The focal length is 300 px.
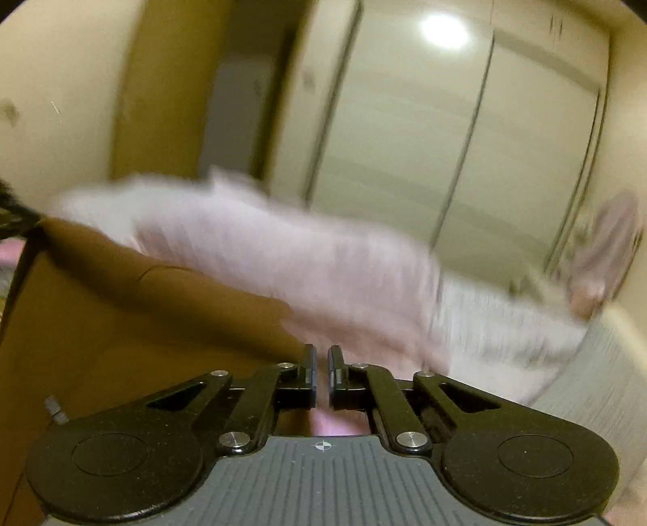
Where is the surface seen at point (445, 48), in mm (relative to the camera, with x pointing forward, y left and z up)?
(1418, -853, 1522)

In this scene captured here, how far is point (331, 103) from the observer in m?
1.83

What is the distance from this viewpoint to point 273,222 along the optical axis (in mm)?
645

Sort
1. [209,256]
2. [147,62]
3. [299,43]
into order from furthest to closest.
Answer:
[299,43]
[147,62]
[209,256]

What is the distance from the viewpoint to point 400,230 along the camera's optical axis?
197.8cm

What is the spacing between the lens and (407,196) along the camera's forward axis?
74.00 inches

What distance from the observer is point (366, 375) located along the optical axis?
0.294ft

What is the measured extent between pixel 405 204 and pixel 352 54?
1.15m

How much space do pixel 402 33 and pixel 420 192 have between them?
1166 millimetres

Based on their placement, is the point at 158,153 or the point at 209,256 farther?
the point at 158,153

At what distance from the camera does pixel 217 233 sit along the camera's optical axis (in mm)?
578

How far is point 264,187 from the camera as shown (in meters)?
2.22

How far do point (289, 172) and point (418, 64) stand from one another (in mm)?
1229

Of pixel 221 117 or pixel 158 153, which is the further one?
pixel 221 117

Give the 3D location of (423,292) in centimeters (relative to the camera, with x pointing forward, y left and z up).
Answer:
(54.0, -20.0, -3.1)

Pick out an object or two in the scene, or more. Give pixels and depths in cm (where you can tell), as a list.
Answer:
- pink garment [611, 243]
- dark doorway [239, 101]: 246.0 cm

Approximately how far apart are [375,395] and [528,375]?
2.406ft

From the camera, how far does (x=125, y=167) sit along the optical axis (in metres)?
1.75
